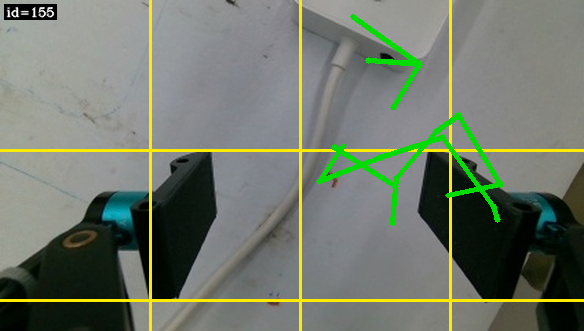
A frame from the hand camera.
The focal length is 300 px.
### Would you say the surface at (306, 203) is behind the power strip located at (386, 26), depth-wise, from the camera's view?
yep

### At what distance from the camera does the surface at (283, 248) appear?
Approximately 20.9 centimetres.

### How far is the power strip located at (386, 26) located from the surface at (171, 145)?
I get 15.6 centimetres.

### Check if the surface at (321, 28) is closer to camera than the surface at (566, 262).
nope

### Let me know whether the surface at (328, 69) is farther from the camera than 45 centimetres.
nope

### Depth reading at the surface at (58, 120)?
Close to 20.8 centimetres.

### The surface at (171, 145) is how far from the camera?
Depth: 20.6 centimetres.

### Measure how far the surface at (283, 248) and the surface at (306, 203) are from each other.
Best guess: 3.6 centimetres.

